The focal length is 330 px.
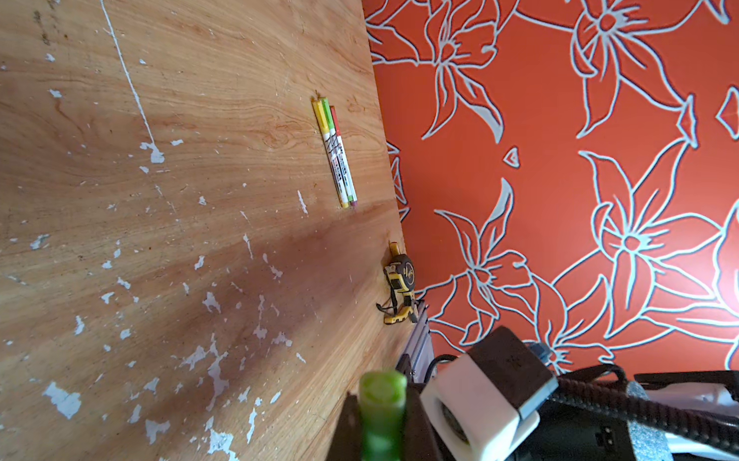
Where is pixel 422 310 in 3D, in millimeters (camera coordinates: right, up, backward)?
(133, -183, -829)

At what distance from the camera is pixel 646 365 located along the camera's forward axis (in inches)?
27.83

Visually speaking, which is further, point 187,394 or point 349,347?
point 349,347

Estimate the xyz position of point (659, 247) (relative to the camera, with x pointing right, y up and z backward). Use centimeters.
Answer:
(57.8, -3.2, -65.8)

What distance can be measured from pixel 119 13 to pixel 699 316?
975 millimetres

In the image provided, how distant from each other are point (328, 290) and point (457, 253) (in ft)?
1.529

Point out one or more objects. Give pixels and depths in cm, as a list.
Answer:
- yellow tape measure (398, 284): 61.2 cm
- green pen cap (381, 436): 8.0 cm

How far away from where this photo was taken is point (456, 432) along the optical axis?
0.451 feet

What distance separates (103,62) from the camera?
0.677 ft

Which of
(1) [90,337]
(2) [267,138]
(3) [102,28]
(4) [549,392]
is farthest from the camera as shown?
(2) [267,138]

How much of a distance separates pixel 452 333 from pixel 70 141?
813 mm

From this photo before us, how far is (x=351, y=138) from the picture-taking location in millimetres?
549

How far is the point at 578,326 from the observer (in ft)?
2.426

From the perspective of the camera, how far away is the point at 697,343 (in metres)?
0.668

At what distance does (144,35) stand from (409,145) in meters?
0.620

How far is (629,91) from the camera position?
627 mm

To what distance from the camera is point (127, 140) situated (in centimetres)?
21.5

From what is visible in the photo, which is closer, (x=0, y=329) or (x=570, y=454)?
(x=0, y=329)
